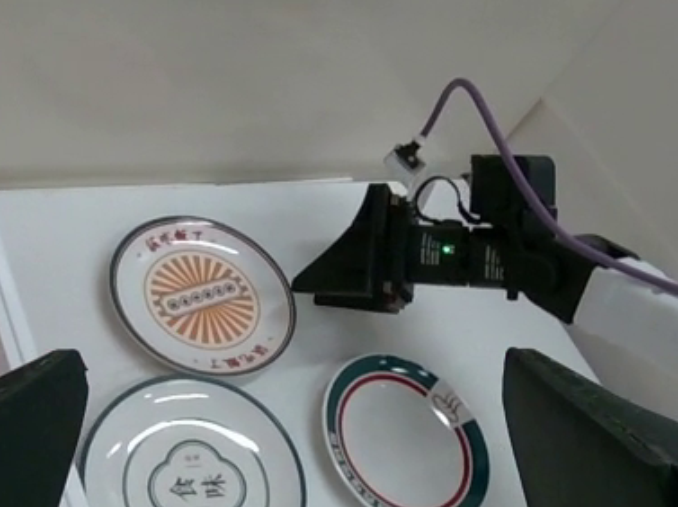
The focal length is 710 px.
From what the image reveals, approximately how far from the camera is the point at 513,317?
0.86 meters

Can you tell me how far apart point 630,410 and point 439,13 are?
0.67 metres

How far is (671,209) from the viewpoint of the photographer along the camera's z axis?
0.83 metres

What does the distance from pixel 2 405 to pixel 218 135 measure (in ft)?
2.06

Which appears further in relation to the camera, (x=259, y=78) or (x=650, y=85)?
(x=650, y=85)

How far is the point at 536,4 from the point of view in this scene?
781 mm

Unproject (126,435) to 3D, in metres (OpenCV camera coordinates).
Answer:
(-0.164, 0.141, 0.533)

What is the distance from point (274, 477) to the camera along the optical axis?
0.57 metres

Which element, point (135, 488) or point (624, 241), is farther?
point (624, 241)

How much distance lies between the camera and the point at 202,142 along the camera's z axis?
0.72 m

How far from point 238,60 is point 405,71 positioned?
0.21 m

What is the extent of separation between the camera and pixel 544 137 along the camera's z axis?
962 mm

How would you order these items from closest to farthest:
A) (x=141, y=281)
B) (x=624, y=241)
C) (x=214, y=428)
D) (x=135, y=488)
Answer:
(x=135, y=488) < (x=214, y=428) < (x=141, y=281) < (x=624, y=241)

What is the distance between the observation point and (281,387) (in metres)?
0.64

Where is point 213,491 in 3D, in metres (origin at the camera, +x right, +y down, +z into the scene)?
(-0.099, 0.187, 0.540)

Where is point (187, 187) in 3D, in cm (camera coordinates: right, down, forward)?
(-15.9, -6.9, 74.0)

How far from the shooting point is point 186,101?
659 millimetres

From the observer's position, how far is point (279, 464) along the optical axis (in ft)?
1.89

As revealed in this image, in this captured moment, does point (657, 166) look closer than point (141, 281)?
No

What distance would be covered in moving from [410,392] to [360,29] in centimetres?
35.7

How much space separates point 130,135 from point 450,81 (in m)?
0.38

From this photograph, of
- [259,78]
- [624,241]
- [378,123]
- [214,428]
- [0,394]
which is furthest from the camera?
[624,241]

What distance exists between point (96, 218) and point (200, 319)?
0.14 meters
